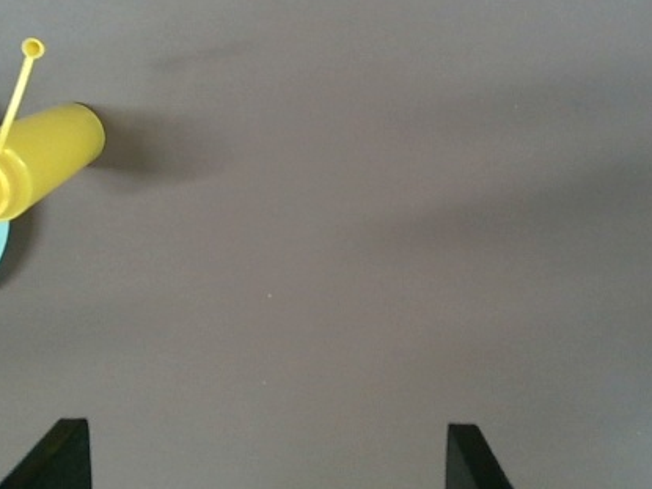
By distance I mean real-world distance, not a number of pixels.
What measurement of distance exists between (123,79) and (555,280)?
0.38 metres

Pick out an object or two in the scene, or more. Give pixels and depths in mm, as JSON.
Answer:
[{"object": "yellow bottle", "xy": [19, 162], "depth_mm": 316}]

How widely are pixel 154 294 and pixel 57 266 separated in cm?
8.0

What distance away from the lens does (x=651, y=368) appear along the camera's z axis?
0.55 meters

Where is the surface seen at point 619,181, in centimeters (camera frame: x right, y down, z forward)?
(23.3, -5.0, 48.2)

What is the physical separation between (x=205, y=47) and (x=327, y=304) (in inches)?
8.82

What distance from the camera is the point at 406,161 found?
0.47 m

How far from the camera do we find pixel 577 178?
18.87 inches

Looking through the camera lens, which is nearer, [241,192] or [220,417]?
[241,192]

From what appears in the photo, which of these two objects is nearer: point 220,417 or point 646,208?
point 646,208

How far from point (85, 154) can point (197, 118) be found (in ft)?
0.28

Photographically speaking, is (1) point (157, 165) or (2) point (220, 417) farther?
(2) point (220, 417)

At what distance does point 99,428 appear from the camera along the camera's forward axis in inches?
21.33

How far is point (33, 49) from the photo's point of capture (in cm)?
29.9

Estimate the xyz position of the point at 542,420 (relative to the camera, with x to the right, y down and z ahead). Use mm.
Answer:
(196, 159, 561)

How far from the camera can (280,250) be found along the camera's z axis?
1.602 feet

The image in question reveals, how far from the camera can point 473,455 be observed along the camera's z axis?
5.20 inches

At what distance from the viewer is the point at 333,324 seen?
1.691 ft
